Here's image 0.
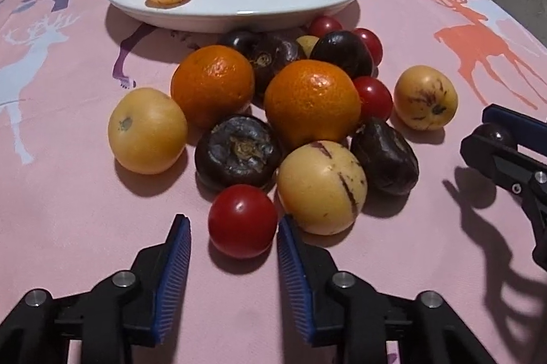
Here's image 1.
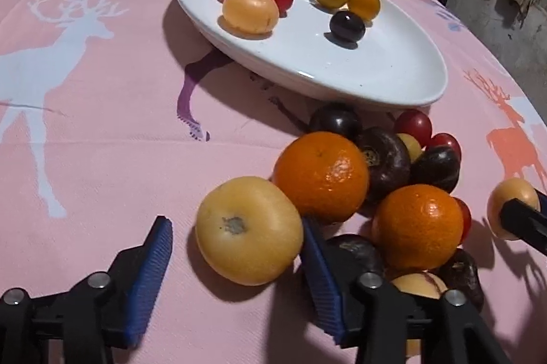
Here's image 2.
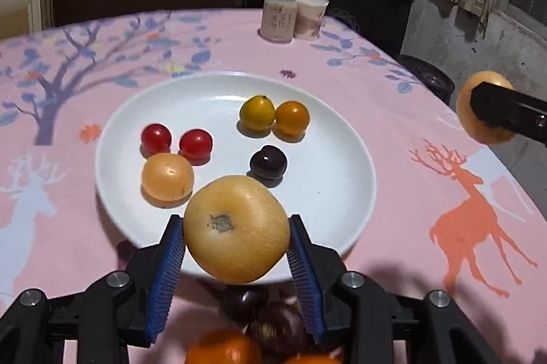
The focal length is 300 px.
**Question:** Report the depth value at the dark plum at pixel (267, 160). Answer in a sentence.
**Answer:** I'd estimate 10.3 inches.

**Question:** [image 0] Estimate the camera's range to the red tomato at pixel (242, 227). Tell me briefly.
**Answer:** About 4.2 inches.

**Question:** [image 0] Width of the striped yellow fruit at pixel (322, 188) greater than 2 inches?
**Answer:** No

